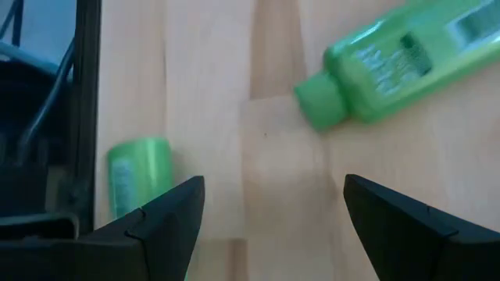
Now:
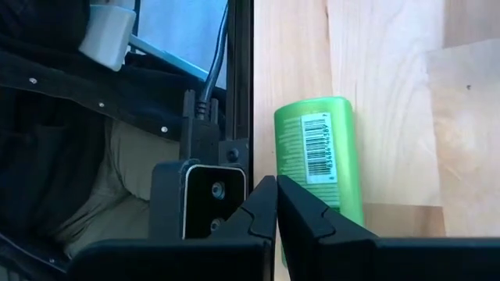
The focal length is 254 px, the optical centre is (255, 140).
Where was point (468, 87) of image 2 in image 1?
[265, 134]
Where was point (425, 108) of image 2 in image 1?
[236, 151]
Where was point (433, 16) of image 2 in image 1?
[243, 71]
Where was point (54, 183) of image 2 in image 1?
out of view
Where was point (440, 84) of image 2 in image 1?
[247, 130]
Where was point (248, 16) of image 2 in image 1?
[95, 49]
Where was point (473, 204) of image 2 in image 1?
[266, 234]
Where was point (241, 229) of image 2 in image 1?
on the gripper
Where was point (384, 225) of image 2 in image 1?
[204, 258]
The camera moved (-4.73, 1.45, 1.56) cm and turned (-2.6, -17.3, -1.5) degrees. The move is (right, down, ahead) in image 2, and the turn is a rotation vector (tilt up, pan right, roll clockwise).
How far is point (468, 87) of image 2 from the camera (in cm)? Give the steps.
Match in image 1: (265, 134)
Lens distortion: small
Without the rotation = (265, 134) rotated by (2.6, 17.3, 1.5) degrees = (346, 123)
Shift in x = 346 - 468 = -122 px
Pixels from centre = 346 - 255 = 91 px
Depth = (focal length · move right - pixels from centre · move ahead) / shift = (254 · (-4.73) - 91 · 1.56) / (-122) = (-1201.42 - 141.96) / (-122) = -1343.38 / (-122) = 11.0 cm
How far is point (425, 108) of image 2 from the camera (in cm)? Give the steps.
Match in image 1: (236, 151)
Lens distortion: small
Without the rotation = (236, 151) rotated by (2.6, 17.3, 1.5) degrees = (314, 140)
Shift in x = 314 - 425 = -111 px
Pixels from centre = 314 - 255 = 59 px
Depth = (focal length · move right - pixels from centre · move ahead) / shift = (254 · (-4.73) - 59 · 1.56) / (-111) = (-1201.42 - 92.04) / (-111) = -1293.46 / (-111) = 11.7 cm
